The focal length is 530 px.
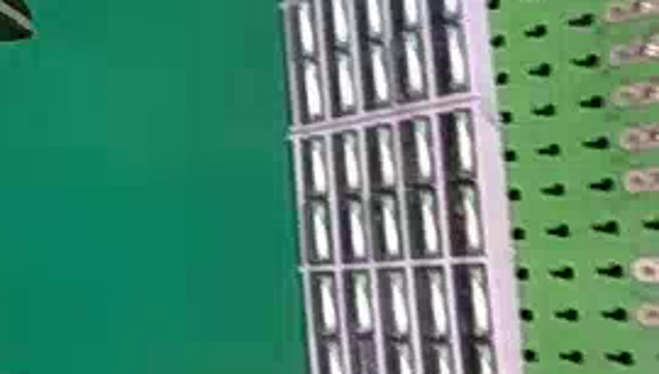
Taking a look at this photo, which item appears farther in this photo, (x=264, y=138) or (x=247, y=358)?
(x=264, y=138)

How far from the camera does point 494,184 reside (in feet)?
1.987

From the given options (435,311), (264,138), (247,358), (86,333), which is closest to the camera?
(86,333)

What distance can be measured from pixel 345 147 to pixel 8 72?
1.229 feet

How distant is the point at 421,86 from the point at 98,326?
0.404 meters

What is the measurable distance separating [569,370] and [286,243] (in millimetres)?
370

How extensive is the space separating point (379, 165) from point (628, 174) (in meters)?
0.287

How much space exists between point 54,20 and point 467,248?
42.8 cm

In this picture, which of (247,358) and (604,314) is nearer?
(247,358)

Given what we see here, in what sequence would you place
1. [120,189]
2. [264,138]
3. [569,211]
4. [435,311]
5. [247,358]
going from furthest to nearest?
[569,211] → [264,138] → [435,311] → [247,358] → [120,189]

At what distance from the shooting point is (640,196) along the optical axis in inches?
24.80

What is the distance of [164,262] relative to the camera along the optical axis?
0.436 meters

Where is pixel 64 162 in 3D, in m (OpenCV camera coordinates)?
(-0.187, -0.017, 0.355)

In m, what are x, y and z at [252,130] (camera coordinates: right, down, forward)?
(-0.086, -0.062, 0.583)

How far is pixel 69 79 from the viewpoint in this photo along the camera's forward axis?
367 mm

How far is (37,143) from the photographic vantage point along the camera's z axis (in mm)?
337

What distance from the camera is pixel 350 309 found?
60.6 cm

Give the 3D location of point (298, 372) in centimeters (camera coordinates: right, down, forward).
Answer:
(-3.7, 21.8, 60.8)

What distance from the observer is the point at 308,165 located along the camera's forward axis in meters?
0.642

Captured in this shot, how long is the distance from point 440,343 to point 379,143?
0.226 metres

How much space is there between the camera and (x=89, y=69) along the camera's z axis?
15.15 inches

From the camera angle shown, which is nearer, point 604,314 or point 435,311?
point 435,311

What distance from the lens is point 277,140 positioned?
629 mm
